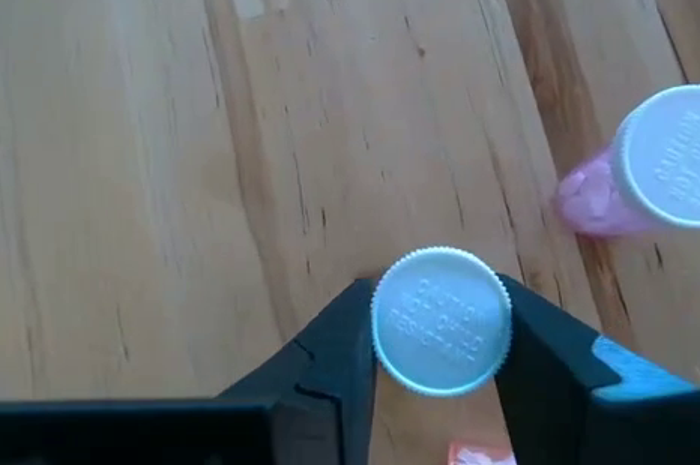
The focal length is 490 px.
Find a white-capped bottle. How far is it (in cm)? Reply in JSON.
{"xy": [440, 320], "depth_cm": 8.8}
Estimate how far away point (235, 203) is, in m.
0.155
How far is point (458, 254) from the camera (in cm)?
9.0
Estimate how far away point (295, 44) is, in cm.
15.9
